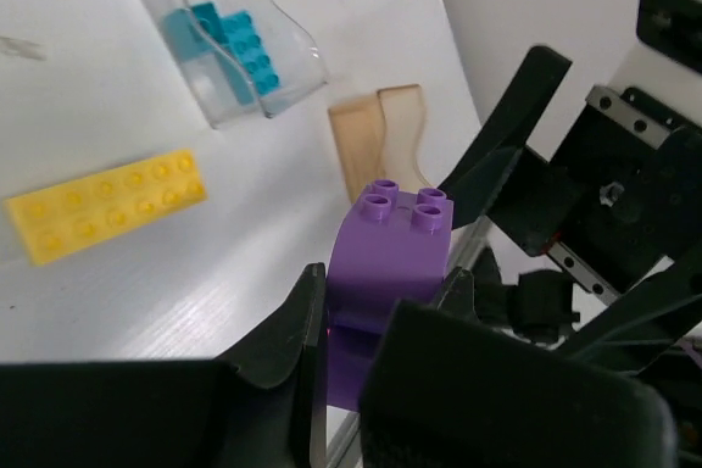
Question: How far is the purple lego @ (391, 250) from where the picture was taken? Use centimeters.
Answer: 13.0 centimeters

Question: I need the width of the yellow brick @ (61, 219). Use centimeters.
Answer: 3.1 centimeters

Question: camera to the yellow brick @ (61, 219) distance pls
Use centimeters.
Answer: 21.5 centimeters

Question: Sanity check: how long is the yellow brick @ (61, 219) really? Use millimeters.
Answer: 91 millimeters

